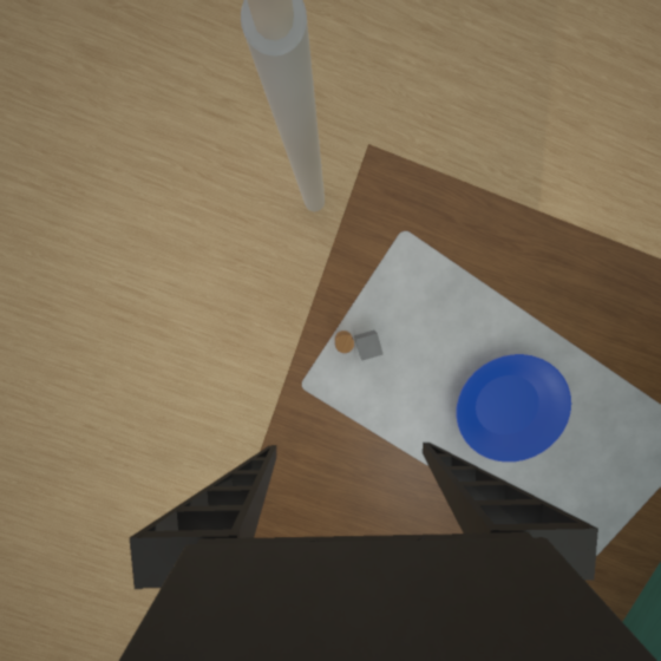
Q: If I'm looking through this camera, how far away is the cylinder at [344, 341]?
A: 447 millimetres
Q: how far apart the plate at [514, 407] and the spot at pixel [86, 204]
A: 1735 millimetres
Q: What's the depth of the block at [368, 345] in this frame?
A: 453 millimetres
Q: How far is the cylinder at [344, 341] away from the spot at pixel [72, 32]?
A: 1783 millimetres
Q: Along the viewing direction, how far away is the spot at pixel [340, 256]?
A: 469 millimetres
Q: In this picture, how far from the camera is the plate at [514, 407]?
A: 499 millimetres
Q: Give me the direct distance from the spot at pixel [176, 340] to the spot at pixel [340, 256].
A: 1194 millimetres
